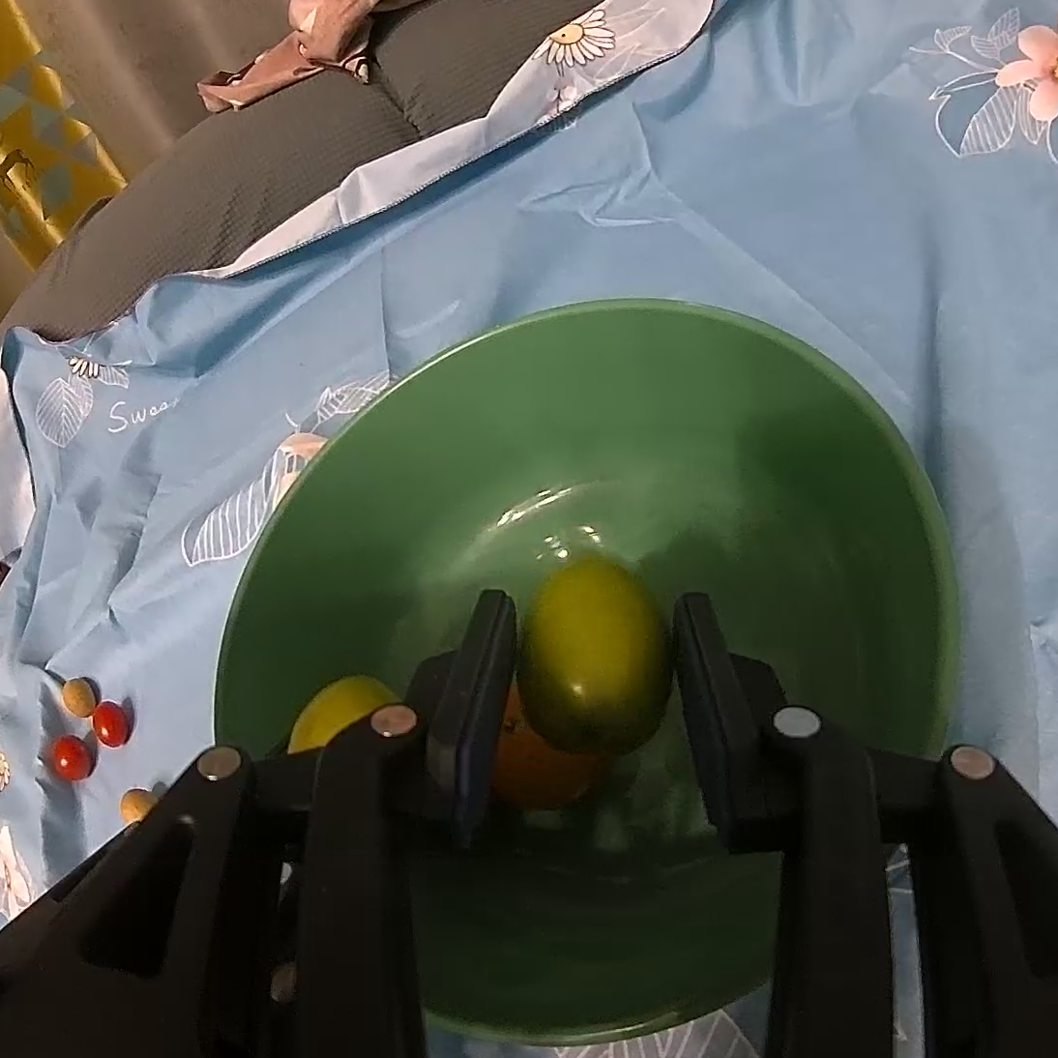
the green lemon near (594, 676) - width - 2.5 centimeters
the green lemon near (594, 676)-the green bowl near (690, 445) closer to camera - The green lemon
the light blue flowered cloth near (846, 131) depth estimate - 37.2 centimeters
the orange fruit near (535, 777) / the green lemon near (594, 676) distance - 5.6 centimeters
